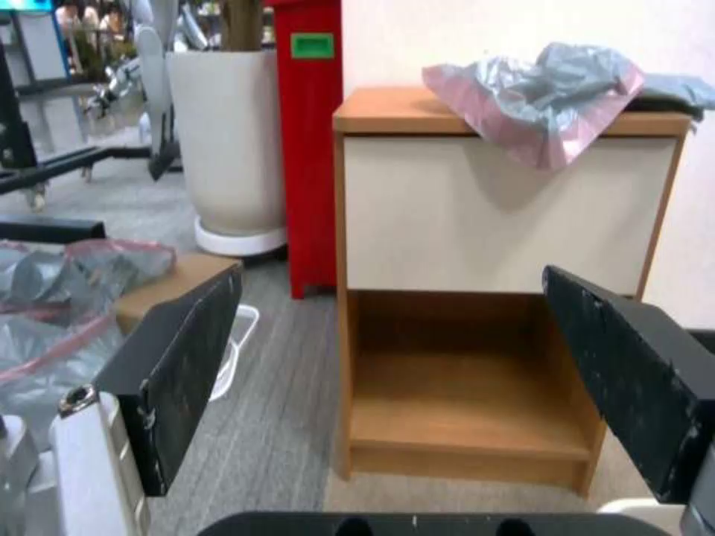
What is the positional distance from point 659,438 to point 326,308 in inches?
36.95

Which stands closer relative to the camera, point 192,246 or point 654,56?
point 654,56

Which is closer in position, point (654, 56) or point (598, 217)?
point (598, 217)

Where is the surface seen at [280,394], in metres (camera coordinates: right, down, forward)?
(-0.160, 0.200, 0.754)

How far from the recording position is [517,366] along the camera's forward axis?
2.312ft

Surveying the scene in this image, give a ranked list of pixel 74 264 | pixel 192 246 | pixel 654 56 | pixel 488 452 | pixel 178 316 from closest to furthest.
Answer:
1. pixel 178 316
2. pixel 488 452
3. pixel 654 56
4. pixel 74 264
5. pixel 192 246

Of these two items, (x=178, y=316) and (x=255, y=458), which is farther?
(x=255, y=458)

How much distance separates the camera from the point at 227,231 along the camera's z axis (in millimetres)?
1115

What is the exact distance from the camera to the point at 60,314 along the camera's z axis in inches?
33.78

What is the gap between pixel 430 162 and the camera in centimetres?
40.9

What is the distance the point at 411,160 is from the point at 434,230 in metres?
0.070

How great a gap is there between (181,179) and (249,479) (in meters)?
1.743

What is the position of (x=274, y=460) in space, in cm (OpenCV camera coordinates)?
(-14.4, 25.4, 63.0)

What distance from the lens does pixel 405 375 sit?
68.5cm

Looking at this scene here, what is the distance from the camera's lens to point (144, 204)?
172.1cm

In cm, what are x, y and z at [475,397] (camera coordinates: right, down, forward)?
(20.7, 17.5, 64.2)

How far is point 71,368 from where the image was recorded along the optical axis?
0.666 m

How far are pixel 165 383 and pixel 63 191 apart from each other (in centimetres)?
235.0

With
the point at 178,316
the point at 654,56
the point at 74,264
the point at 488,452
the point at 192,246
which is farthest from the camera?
the point at 192,246

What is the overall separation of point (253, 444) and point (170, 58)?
80.9 cm

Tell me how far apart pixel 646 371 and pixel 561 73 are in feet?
1.219

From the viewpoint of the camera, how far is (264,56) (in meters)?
0.964

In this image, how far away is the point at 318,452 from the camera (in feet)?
2.117
